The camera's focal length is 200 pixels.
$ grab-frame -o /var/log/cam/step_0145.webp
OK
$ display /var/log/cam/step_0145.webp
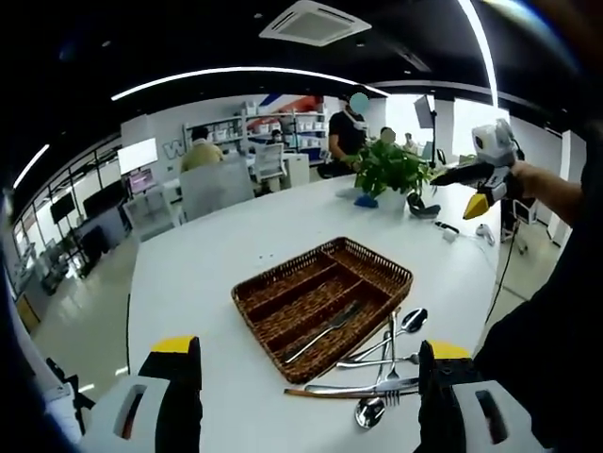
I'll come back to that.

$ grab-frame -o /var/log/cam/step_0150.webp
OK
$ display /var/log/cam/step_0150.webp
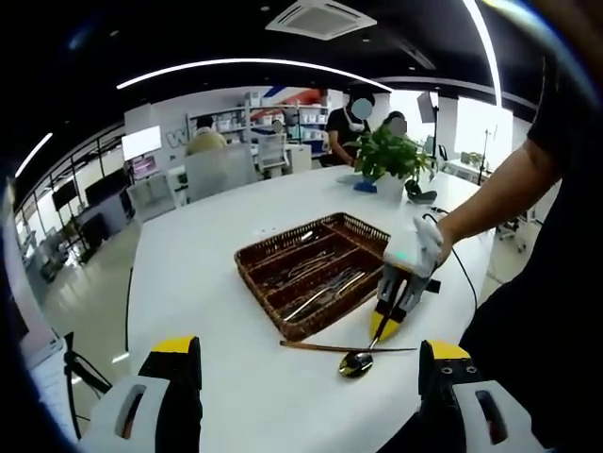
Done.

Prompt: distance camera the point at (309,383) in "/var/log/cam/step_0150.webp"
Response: Roughly 9.9 inches from the viewpoint.

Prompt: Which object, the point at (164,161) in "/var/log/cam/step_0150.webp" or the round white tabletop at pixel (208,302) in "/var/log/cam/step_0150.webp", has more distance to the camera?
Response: the point at (164,161) in "/var/log/cam/step_0150.webp"

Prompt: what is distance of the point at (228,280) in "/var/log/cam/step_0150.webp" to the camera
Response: Its depth is about 17.2 inches.

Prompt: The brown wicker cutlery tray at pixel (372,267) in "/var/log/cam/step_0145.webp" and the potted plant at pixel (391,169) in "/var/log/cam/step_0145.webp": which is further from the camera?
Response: It would be the potted plant.

